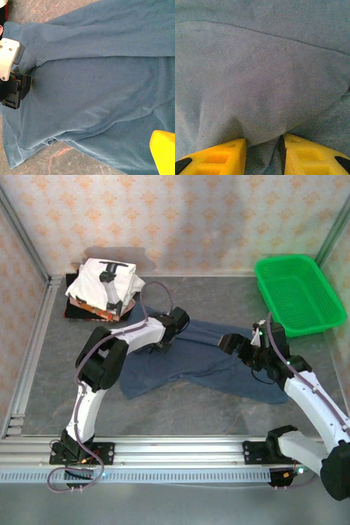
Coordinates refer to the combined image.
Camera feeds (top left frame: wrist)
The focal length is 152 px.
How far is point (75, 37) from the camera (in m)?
0.304
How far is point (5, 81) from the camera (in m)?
0.282
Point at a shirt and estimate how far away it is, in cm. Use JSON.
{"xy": [103, 85], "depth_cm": 25.5}
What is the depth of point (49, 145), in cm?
31.8
